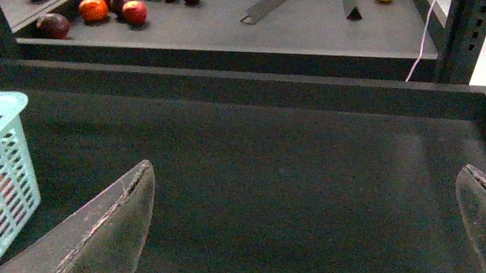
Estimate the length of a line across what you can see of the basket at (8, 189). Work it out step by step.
True size ~ 21.1 cm
Edges: (9, 93), (9, 244)
Size in the image = 244 - 93 = 151 px
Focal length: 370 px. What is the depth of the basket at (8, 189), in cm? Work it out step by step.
Depth = focal length * true size / size in the image = 370 * 21.1 / 151 = 51.7 cm
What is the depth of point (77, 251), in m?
0.07
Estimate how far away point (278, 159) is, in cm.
66.0
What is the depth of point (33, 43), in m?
0.93
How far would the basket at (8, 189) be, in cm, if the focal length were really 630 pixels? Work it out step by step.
Depth = focal length * true size / size in the image = 630 * 21.1 / 151 = 88.0 cm
